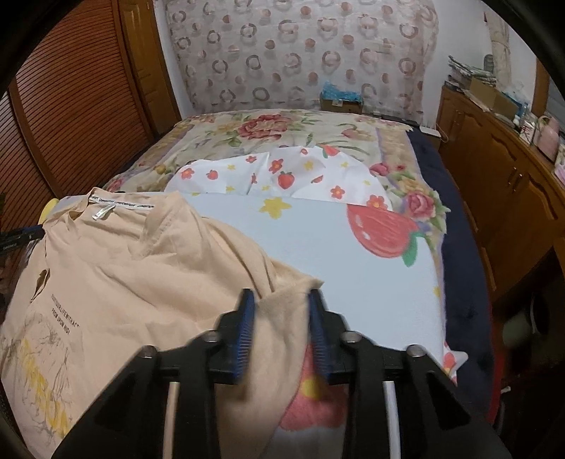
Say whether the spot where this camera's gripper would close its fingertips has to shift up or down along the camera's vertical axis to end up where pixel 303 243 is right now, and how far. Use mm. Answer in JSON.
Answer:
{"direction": "up", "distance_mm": 35}

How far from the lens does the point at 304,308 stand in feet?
0.35

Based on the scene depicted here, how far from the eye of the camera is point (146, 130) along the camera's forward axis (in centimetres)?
97.3

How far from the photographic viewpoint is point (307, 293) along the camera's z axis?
0.11 meters

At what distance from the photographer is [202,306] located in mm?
117

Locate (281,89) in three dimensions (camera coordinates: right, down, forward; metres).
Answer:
(-0.006, -1.226, 1.451)

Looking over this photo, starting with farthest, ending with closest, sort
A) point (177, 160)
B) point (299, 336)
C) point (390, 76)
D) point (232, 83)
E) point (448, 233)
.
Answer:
1. point (232, 83)
2. point (390, 76)
3. point (177, 160)
4. point (448, 233)
5. point (299, 336)

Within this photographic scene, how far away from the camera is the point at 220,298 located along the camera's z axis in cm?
12.0

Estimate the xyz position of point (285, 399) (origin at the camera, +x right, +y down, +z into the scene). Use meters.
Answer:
(0.002, 0.073, 0.081)

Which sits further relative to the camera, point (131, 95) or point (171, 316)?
point (131, 95)

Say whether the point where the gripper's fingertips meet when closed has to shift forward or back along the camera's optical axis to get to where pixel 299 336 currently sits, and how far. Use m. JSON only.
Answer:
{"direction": "back", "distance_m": 0.031}

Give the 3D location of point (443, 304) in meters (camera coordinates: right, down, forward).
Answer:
(0.266, 0.104, 0.274)

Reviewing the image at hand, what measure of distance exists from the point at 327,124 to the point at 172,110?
168.6cm

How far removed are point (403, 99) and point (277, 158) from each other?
148.5 cm

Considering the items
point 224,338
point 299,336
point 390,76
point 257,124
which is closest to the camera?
point 224,338

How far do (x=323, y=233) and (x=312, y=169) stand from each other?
1.066ft

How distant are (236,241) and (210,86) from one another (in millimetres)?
2031

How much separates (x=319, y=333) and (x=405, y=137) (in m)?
0.92

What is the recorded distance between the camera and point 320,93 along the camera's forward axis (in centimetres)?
140.6

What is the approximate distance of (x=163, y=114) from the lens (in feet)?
5.03

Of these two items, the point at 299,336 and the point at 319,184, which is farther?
the point at 319,184

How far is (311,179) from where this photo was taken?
440 millimetres

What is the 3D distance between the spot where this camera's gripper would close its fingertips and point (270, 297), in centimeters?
1.8

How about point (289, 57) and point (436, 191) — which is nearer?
point (436, 191)

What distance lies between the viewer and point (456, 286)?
0.29m

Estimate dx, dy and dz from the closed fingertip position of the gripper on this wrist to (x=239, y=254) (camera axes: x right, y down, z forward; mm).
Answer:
(-27, -28, 3)

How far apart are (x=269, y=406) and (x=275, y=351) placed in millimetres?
29
